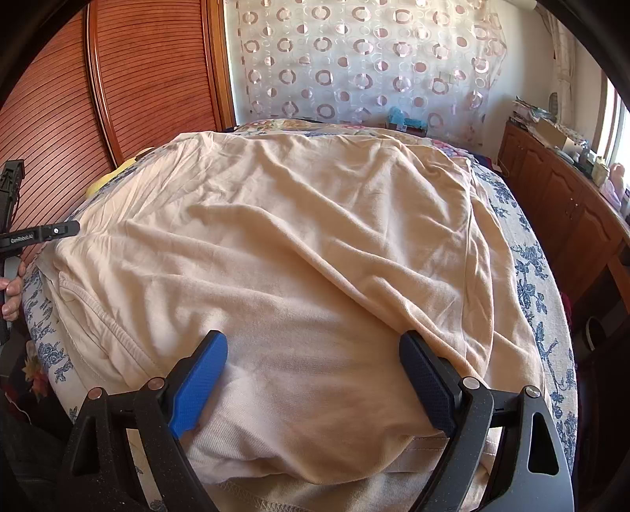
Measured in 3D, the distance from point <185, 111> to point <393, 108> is 60.3 inches.
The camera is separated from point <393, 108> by 62.9 inches.
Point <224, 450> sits 3.0 inches from the camera.
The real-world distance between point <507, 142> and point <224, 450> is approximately 90.5 inches.
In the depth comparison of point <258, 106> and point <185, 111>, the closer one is point <185, 111>.
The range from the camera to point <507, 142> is 52.1 inches.
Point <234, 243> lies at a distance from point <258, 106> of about 89.4 inches.
